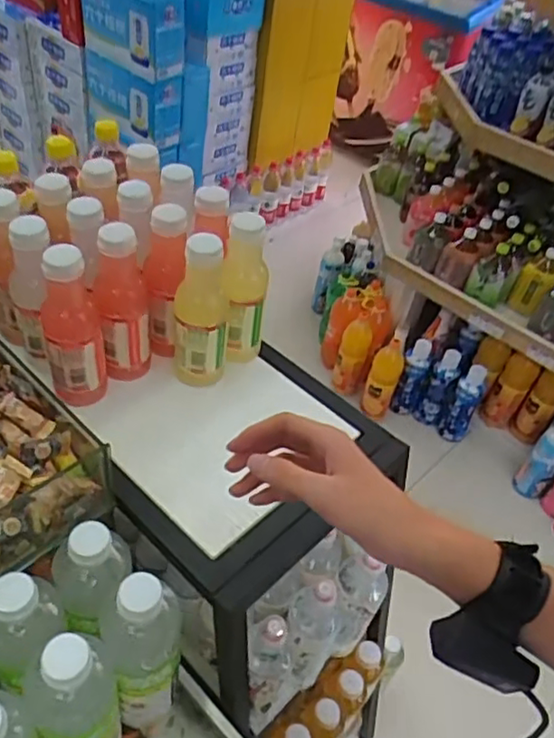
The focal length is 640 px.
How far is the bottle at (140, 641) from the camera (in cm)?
64.1
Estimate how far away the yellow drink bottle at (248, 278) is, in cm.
78.1
